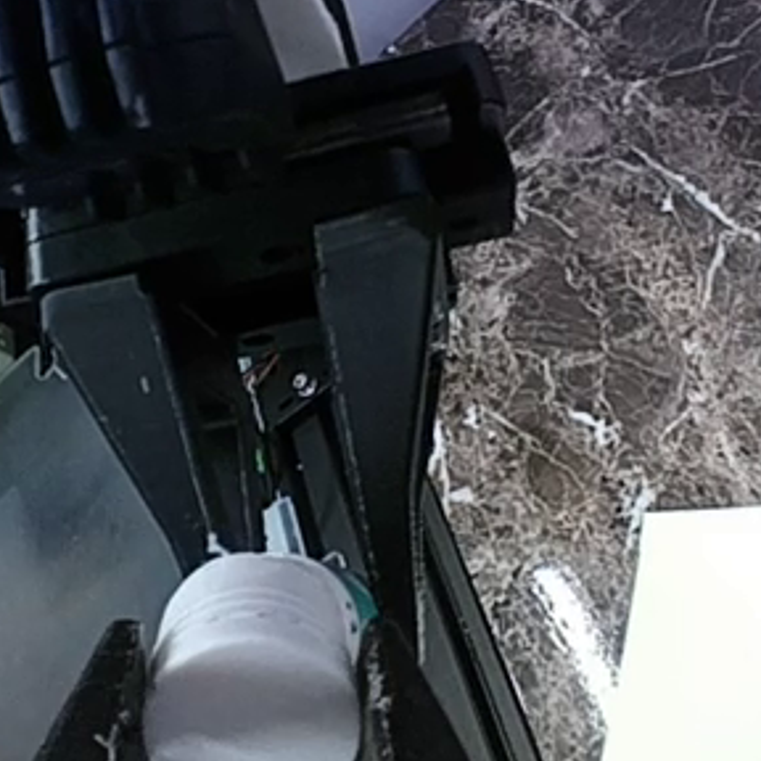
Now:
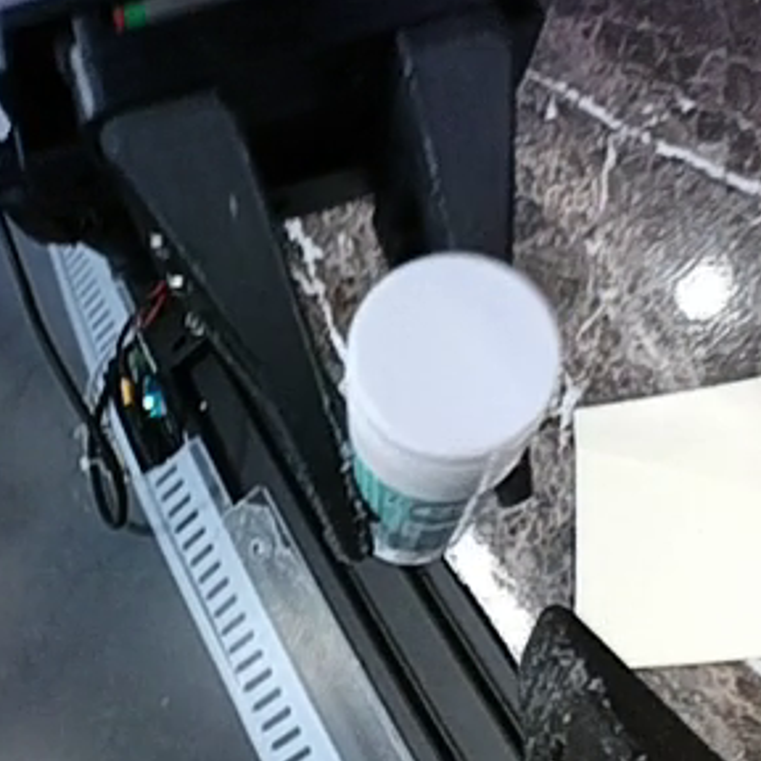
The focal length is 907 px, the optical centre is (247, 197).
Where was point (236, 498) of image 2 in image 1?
[313, 559]
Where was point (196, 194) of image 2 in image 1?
moved
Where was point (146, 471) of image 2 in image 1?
hidden
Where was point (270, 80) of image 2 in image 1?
moved
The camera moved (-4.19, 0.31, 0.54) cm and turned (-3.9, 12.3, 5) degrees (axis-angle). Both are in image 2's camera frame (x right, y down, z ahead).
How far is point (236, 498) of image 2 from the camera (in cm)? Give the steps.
Same point in image 1: (313, 559)
Lens distortion: too large to triangulate
Depth ≈ 44.6 cm
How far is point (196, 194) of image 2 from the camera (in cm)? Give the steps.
Same point in image 1: it moved, so can't triangulate
Depth ≈ 13.6 cm
